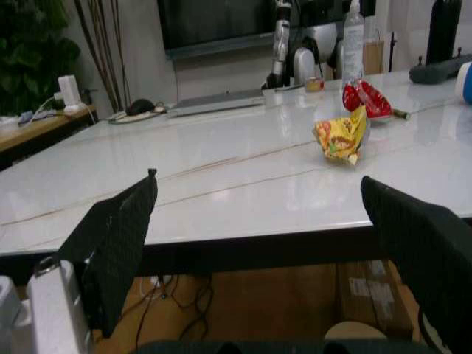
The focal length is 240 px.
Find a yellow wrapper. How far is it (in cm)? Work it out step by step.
Location: (340, 136)
Edges: (322, 148), (365, 132)
Size in the image = sqrt((365 - 322)**2 + (148 - 132)**2) = 46 px
True size ~ 6.2 cm
Distance from the camera = focal length * true size / size in the image = 240 * 6.2 / 46 = 32.3 cm
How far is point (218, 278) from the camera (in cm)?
136.4
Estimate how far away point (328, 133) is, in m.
0.354
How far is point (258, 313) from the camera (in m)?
1.158
